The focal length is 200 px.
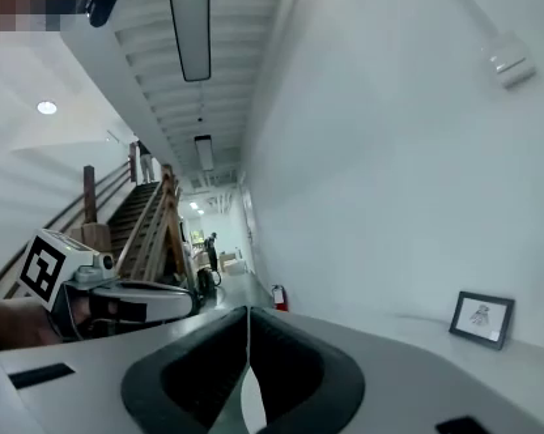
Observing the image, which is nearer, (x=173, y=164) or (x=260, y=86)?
(x=260, y=86)

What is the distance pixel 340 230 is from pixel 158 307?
2.962 ft

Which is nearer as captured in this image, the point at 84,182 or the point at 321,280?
the point at 321,280

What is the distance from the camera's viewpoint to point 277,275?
88.33 inches

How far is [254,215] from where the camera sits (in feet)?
9.867

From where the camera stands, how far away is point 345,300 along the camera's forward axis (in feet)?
3.193

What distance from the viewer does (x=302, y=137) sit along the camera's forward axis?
1148 millimetres

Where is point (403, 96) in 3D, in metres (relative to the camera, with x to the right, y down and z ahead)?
(0.399, -0.353, 0.479)

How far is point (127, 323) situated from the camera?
15.4cm

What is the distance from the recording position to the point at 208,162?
107.95 inches

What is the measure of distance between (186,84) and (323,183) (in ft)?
5.206

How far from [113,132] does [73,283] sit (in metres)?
4.844

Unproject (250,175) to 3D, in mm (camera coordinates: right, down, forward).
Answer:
(-313, -608, 2834)

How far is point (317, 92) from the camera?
88.6 cm

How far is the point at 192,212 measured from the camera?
415.6 cm

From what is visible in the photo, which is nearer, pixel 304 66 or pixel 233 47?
pixel 304 66

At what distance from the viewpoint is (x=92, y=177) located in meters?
2.304

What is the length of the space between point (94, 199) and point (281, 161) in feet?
9.439

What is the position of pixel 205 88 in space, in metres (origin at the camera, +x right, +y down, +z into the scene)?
(-0.630, -1.282, 1.658)

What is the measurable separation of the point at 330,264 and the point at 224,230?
354.9cm

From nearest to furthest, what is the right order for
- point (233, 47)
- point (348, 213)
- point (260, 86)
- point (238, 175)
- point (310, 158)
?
point (348, 213) < point (310, 158) < point (233, 47) < point (260, 86) < point (238, 175)

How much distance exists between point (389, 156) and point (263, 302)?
8.350 feet

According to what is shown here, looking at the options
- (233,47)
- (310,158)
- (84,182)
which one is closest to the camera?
(310,158)
